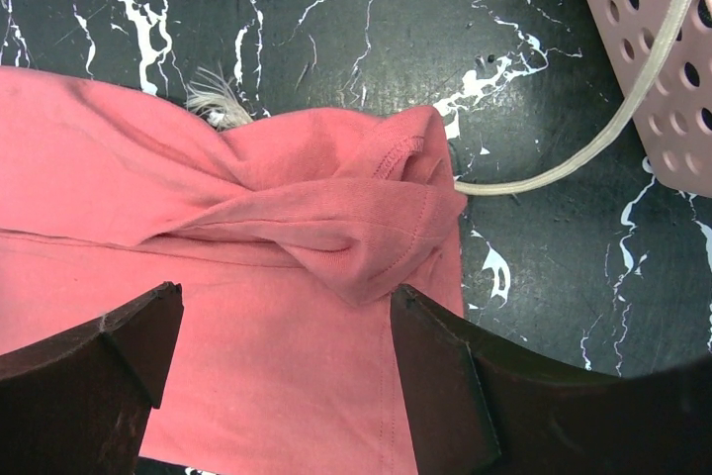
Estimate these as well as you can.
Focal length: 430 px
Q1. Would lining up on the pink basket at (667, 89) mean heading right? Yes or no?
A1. yes

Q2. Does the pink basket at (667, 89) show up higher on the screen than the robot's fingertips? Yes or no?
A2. yes

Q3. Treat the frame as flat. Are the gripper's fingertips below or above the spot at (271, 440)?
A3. above

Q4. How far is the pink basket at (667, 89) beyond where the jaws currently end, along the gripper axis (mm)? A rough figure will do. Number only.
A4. 48

